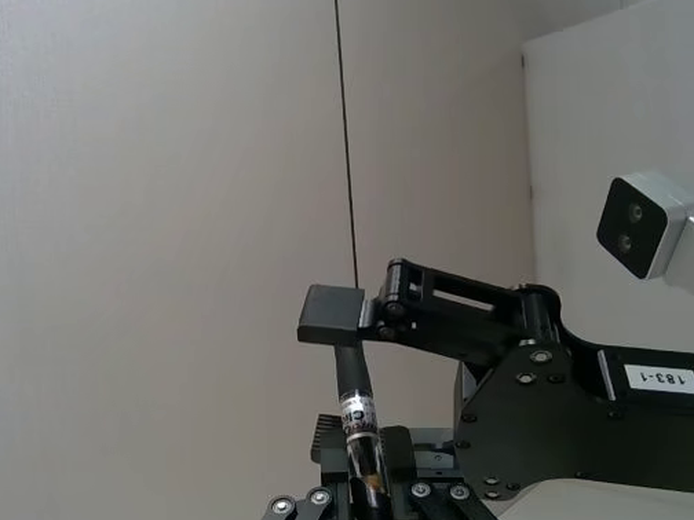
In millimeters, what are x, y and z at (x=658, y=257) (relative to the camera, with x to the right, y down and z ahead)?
(141, -1, 244)

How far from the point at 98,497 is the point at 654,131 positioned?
0.794 meters

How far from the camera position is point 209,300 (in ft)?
1.431

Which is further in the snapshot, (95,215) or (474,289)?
(95,215)

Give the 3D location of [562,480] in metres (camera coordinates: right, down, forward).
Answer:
(0.326, 0.335, 0.815)

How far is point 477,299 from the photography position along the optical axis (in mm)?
158

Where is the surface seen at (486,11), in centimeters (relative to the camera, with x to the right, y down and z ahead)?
(21.2, -37.8, 82.5)

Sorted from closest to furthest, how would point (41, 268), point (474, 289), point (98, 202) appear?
point (474, 289)
point (41, 268)
point (98, 202)

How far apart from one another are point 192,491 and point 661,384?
35.4 cm

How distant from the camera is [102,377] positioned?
0.368 m

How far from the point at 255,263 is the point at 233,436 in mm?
146

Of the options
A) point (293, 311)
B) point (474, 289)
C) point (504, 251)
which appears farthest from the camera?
point (504, 251)

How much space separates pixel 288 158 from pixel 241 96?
0.070 m

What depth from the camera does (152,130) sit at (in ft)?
1.348

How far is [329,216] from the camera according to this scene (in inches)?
21.62

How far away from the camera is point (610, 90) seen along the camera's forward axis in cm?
79.2

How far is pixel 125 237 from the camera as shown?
1.274 feet

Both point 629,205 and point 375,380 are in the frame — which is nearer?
point 629,205

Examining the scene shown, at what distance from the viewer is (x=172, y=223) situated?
1.370 ft

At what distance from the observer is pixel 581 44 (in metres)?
0.816

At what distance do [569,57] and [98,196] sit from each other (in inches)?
28.92

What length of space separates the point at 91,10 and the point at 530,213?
0.717m

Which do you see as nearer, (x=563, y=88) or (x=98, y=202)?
(x=98, y=202)
